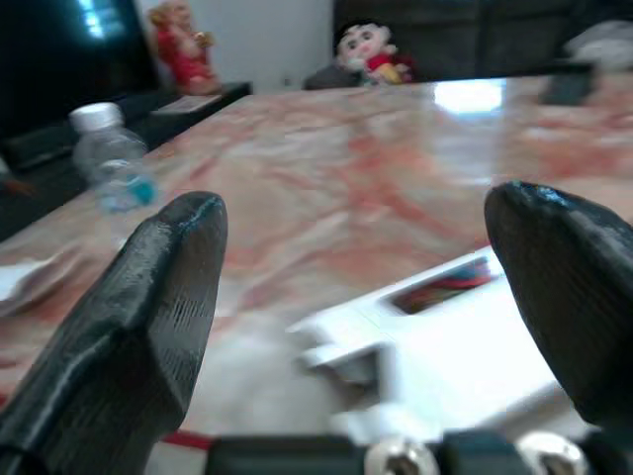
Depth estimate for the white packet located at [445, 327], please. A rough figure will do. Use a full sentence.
The camera sees the white packet located at [445, 327] at a depth of 0.22 metres.
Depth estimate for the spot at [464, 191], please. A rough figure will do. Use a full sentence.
The camera sees the spot at [464, 191] at a depth of 0.41 metres.
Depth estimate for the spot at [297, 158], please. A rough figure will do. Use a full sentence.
The camera sees the spot at [297, 158] at a depth of 0.54 metres.
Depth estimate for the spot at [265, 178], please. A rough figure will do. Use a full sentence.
The camera sees the spot at [265, 178] at a depth of 0.50 metres.
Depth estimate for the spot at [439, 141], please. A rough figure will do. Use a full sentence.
The camera sees the spot at [439, 141] at a depth of 0.54 metres.
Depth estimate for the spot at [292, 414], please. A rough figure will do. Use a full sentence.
The camera sees the spot at [292, 414] at a depth of 0.22 metres.
